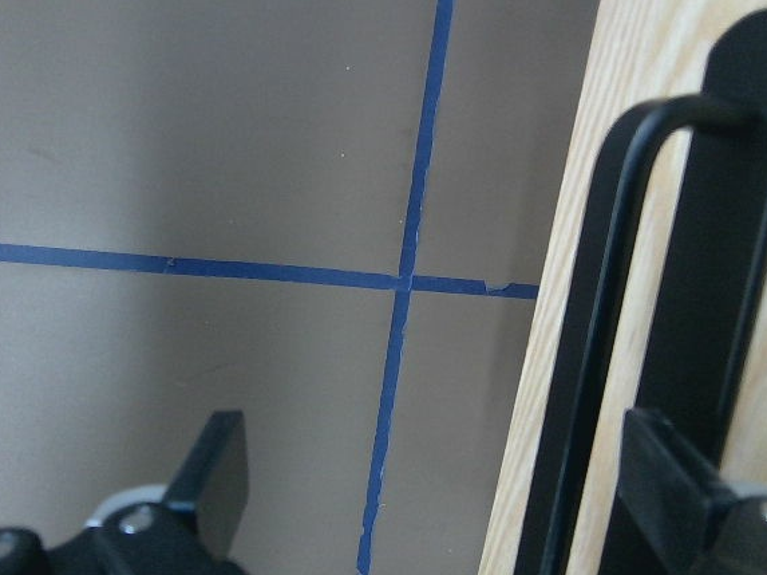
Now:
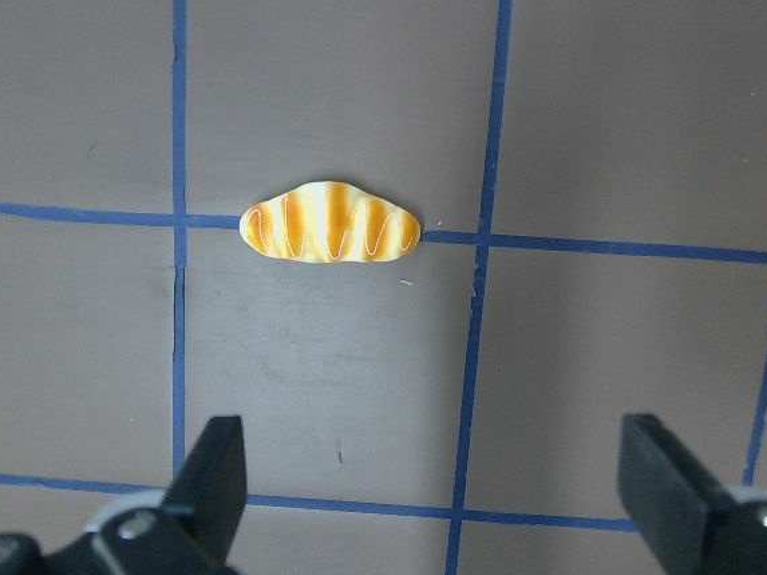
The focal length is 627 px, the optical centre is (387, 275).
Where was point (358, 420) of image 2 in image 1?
out of view
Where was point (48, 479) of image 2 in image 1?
out of view
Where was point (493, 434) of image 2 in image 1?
[20, 517]
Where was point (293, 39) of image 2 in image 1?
out of view
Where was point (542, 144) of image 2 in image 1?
[57, 113]
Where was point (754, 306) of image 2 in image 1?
[363, 341]
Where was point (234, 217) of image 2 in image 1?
out of view
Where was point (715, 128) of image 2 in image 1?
[303, 110]
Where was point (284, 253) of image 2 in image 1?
out of view
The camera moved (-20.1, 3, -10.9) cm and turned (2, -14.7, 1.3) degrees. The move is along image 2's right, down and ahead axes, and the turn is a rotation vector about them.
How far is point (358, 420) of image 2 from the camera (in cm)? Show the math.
In image 1: out of view, so can't triangulate
Depth ≈ 51.8 cm
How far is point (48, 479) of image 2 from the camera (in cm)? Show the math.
In image 1: out of view, so can't triangulate
Depth ≈ 53.7 cm
